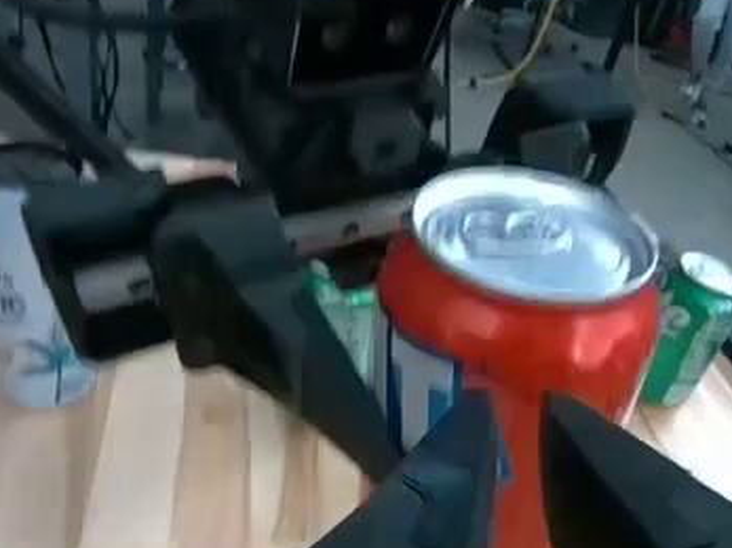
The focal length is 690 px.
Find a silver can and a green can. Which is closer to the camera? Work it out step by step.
Silver can: at (45, 378), depth: about 40.9 cm
Green can: at (703, 289), depth: about 51.9 cm
Compare the depths: 40.9 < 51.9
Closer: silver can
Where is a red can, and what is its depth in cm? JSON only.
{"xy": [515, 281], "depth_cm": 13.6}
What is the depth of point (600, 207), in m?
0.17
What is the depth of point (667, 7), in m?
4.83
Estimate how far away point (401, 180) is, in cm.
21.5
